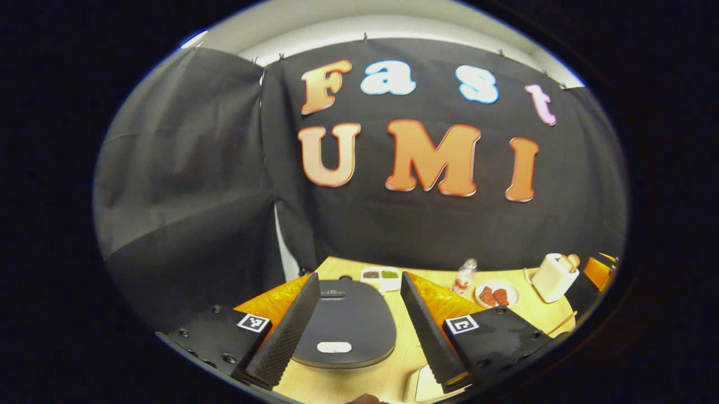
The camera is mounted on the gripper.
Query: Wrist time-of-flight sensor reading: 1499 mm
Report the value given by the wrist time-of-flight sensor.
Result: The wrist time-of-flight sensor reads 1499 mm.
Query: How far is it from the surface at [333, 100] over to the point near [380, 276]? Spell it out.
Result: ninety centimetres
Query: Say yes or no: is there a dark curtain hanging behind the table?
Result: Yes, there is
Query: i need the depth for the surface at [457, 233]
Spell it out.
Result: sixty-five centimetres
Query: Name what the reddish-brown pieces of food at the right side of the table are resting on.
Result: A small white plate
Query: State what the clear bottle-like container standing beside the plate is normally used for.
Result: Holding seasoning or other contents
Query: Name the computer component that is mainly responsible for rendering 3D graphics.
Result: The graphics card (GPU)
